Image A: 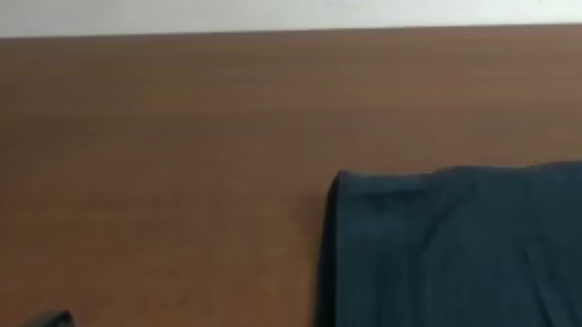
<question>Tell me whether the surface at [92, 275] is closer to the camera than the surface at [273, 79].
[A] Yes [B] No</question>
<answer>[A]</answer>
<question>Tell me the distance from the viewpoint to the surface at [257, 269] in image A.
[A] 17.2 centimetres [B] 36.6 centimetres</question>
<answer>[B]</answer>
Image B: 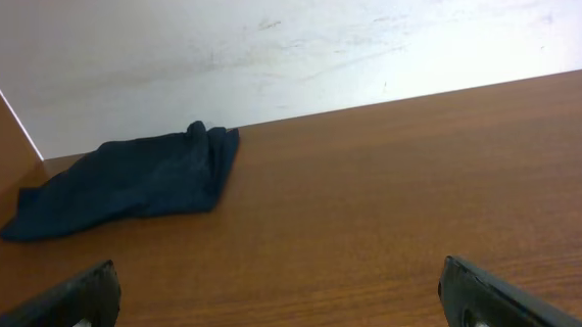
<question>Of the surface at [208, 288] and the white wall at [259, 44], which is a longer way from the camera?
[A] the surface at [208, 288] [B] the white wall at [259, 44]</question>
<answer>[B]</answer>
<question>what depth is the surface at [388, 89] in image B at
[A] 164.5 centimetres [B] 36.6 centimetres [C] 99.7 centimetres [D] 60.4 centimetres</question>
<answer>[D]</answer>
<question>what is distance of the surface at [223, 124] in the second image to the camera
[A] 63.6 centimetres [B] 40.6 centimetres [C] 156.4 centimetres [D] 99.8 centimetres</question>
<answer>[A]</answer>
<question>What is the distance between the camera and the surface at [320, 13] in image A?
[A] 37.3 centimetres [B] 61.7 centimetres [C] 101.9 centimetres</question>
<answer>[B]</answer>
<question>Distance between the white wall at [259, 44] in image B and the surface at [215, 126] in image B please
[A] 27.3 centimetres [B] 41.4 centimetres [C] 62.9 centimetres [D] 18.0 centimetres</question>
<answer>[D]</answer>
